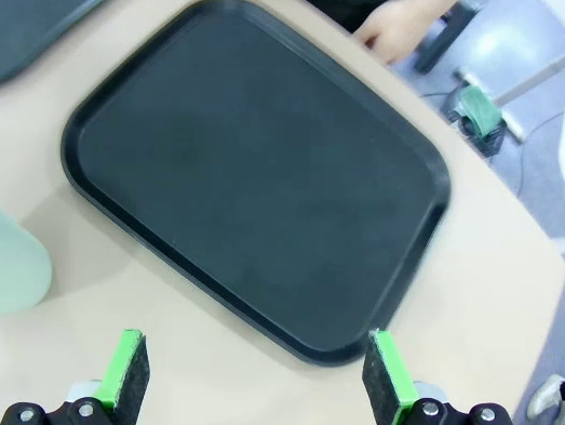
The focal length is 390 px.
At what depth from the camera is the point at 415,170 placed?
0.41 metres

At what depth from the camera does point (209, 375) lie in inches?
12.21

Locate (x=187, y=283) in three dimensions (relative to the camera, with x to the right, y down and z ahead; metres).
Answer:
(-0.081, 0.061, 0.321)

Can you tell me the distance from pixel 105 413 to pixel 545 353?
78.57 inches

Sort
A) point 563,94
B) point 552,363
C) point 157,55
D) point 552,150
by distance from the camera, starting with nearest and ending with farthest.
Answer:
point 157,55
point 552,363
point 552,150
point 563,94

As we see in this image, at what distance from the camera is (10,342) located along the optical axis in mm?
265

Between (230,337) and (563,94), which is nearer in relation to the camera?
(230,337)

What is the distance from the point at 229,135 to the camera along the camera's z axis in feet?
1.16

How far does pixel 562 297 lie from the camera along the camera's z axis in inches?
61.53

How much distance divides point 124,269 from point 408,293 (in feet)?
0.90

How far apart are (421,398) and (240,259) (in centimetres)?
25.5

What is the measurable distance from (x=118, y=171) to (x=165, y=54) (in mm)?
128

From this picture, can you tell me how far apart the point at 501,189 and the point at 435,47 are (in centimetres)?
123.3

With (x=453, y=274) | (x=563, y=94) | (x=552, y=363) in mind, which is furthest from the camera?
(x=563, y=94)

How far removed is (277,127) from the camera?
0.37 metres

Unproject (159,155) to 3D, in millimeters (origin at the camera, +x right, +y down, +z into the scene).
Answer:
(-109, -51, 332)

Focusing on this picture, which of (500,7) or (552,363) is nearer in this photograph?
(552,363)

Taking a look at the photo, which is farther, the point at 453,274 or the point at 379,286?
the point at 453,274

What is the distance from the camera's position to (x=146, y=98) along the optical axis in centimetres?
33.8

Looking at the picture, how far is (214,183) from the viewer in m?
0.34

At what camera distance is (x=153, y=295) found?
31.1 centimetres

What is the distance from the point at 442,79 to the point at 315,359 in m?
1.62

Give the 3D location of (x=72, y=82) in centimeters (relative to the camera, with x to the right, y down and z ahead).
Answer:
(-20.0, -12.7, 32.4)
